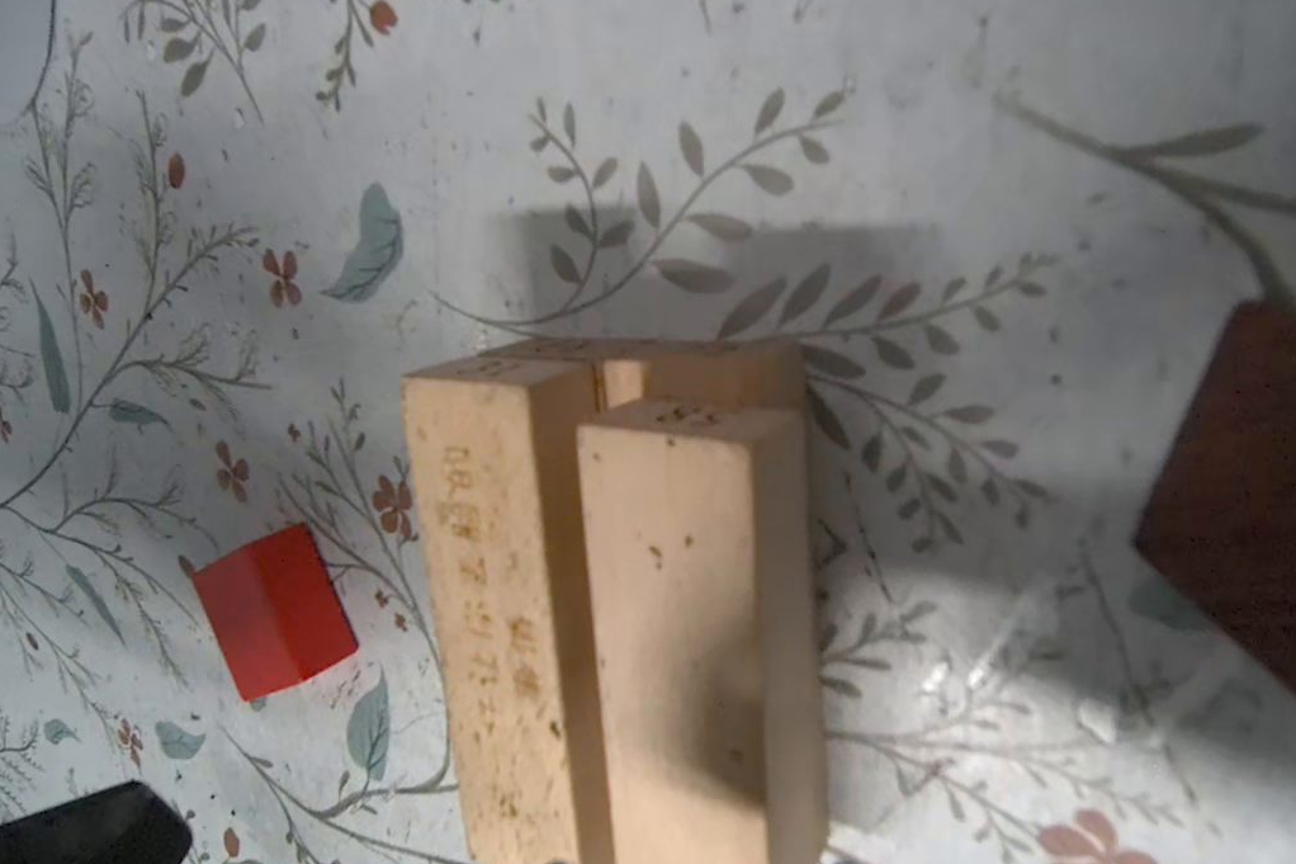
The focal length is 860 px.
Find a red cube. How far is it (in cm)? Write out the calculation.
Position in the image: (283, 631)
Endpoints: (246, 545), (303, 679)
Apparent size = sqrt((303 - 246)^2 + (679 - 545)^2) = 146 px
True size: about 2.9 cm
Distance from the camera = focal length * true size / apparent size = 860 * 2.9 / 146 = 17.1 cm
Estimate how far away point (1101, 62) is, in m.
0.091
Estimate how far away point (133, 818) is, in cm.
13.7
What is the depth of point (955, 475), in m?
0.110
